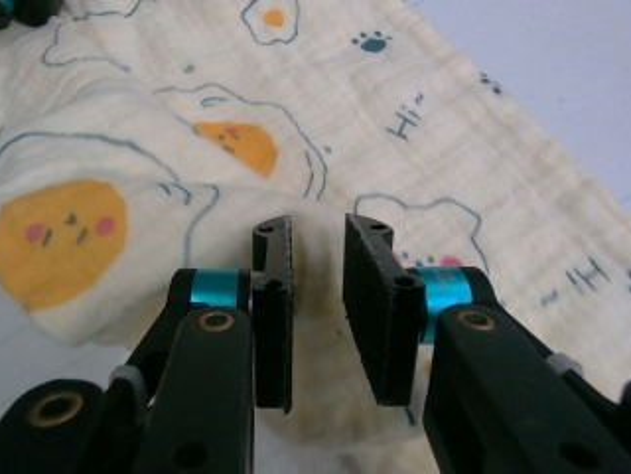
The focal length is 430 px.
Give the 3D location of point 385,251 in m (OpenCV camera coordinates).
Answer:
(0.014, 0.003, 0.090)

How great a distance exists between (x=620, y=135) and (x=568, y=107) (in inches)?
0.89

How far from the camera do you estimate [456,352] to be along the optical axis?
6.5 cm

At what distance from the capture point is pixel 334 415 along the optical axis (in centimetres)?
11.4

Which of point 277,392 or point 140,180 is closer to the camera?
point 277,392

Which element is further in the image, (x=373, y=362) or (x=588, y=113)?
(x=588, y=113)

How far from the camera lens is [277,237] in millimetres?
95

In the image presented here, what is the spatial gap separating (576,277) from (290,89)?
132 millimetres

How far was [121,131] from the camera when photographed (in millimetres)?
144

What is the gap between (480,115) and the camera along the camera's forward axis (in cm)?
18.9

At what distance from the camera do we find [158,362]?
6.9cm

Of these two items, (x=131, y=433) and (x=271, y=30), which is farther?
(x=271, y=30)

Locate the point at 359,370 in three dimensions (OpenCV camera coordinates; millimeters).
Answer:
(12, 37, 122)

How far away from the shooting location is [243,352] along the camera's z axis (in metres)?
0.061

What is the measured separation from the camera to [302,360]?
0.407 feet

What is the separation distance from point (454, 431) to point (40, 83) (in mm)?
187

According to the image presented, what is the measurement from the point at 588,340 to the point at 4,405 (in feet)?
0.632
